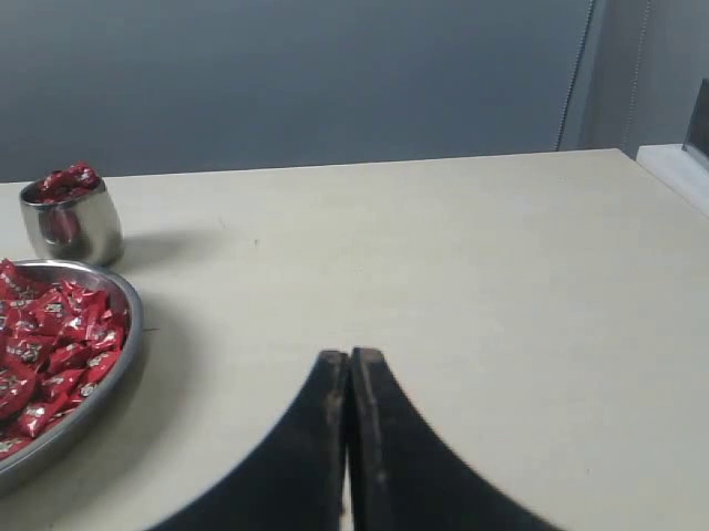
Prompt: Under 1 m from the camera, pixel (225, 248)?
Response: yes

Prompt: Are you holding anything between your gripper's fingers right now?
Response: No, the fingers look closed and empty.

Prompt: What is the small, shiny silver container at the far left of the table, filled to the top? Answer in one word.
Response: Cup

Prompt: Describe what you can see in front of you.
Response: A pale tabletop stretches out ahead, with a grey-blue panel behind it. On the left are a round metal tray and a small metal cup, both filled with shiny red wrapped packets. Your dark gripper fingers point in from the bottom, and most of the table is bare.

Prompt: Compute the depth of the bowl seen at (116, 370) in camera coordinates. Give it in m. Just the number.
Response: 0.336

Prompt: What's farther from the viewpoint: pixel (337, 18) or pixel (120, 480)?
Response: pixel (337, 18)

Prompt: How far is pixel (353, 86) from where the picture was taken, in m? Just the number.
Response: 0.922

